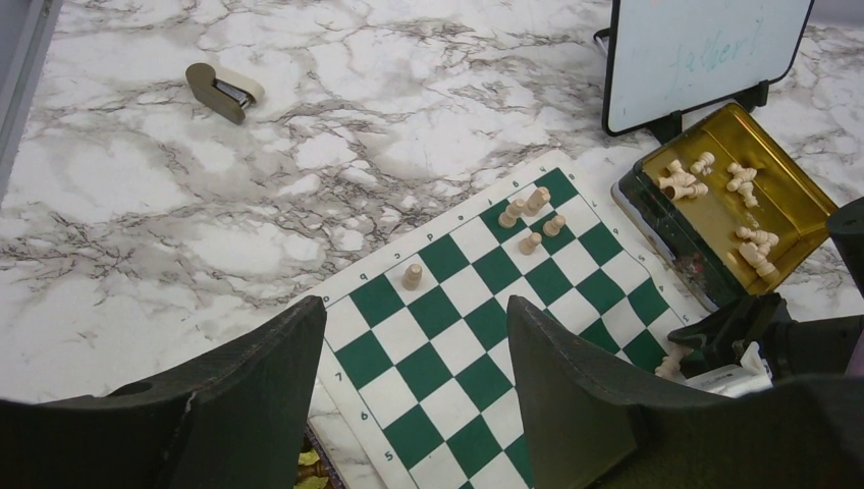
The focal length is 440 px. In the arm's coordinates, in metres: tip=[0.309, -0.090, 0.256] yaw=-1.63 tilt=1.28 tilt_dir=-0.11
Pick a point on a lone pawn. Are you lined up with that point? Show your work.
Lone pawn: at (412, 275)
Where the gripper would land if lowered straight down: (377, 385)
Offset right in the picture: about 0.023 m
Offset up in the picture: about 0.086 m
Picture right, in the arm's axes = (cos(yaw), sin(yaw)) = (cos(-1.63), sin(-1.63)) = (-0.059, -0.998)
Picture up, in the arm's axes = (-sin(yaw), cos(yaw)) = (0.998, -0.059)
Move = offset right * picture right + offset up * picture up = 0.023 * (-0.059, -0.998) + 0.086 * (0.998, -0.059) = (0.084, -0.028) m
Target = tip + move = (0.309, -0.090) + (0.084, -0.028) = (0.393, -0.118) m
Length of the move = sqrt(0.084^2 + (-0.028)^2) = 0.089 m
Lined up (within 0.02 m)? 0.089 >= 0.02, so no
